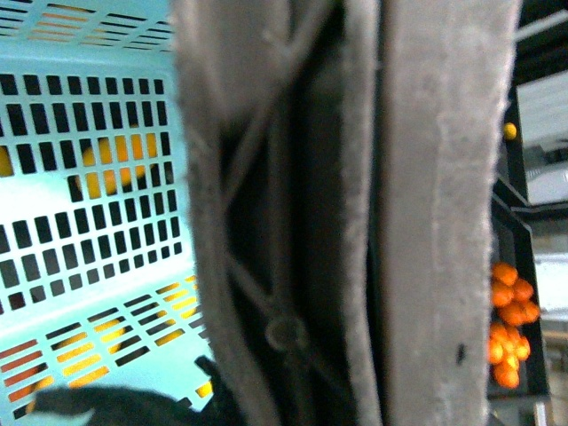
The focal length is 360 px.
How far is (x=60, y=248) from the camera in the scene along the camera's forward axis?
0.889 feet

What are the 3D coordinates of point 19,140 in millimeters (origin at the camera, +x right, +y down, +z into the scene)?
(-179, -52, 237)

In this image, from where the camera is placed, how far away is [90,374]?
25.6 cm

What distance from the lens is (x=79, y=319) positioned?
28.5 centimetres

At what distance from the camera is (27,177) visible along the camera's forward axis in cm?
24.8

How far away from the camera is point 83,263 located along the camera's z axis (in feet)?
0.937

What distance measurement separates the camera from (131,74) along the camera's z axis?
0.277m

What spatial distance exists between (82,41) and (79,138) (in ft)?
0.226

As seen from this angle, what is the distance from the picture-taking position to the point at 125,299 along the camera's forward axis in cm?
30.8

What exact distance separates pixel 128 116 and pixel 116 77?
3.0 centimetres

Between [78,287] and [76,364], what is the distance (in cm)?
6.3

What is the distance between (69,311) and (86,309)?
12 millimetres

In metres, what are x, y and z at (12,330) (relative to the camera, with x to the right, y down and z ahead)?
(-0.200, 0.083, 0.260)

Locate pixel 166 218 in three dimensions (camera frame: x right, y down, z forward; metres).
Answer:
(-0.110, 0.001, 0.332)

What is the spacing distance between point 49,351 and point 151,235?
0.383 feet

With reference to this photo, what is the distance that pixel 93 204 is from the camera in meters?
0.281

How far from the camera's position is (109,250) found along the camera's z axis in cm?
30.0

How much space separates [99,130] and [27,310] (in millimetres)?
146
